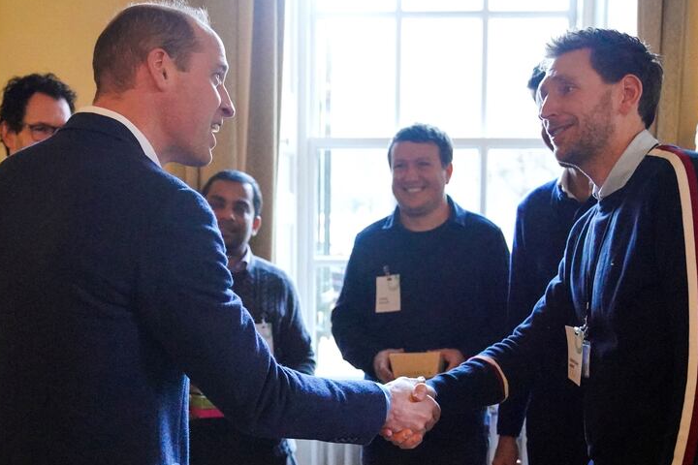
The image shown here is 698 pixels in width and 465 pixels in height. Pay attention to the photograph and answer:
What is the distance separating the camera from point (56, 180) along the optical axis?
1.16 metres

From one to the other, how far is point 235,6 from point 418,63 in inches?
41.0

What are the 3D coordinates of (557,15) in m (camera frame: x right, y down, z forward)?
(1.10, -1.15, 3.37)

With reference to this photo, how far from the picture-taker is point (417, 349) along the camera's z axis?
2.42m

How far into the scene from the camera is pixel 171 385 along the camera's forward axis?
49.1 inches

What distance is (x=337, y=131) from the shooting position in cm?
347

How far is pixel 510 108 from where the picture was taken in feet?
11.2

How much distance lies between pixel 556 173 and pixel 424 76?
877 millimetres

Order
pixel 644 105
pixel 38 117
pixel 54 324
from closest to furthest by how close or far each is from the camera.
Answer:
1. pixel 54 324
2. pixel 644 105
3. pixel 38 117

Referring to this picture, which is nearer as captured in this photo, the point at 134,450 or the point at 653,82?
the point at 134,450

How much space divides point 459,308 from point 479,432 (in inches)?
17.8

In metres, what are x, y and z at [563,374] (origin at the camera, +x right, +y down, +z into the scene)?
(0.69, 0.46, 2.06)

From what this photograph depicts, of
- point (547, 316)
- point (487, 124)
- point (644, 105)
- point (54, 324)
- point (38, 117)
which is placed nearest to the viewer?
point (54, 324)

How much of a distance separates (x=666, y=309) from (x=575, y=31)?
0.81 metres

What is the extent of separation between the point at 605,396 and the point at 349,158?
7.34 feet

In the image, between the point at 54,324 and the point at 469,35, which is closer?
the point at 54,324

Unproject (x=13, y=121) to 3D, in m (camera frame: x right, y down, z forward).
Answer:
(-1.19, -0.39, 2.30)

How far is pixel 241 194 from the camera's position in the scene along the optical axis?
2.56 meters

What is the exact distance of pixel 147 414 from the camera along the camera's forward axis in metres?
1.17

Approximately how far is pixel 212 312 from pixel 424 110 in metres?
2.48

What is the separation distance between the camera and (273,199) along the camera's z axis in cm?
292

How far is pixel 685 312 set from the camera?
1.23 m

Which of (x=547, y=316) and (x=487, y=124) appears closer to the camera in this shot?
(x=547, y=316)
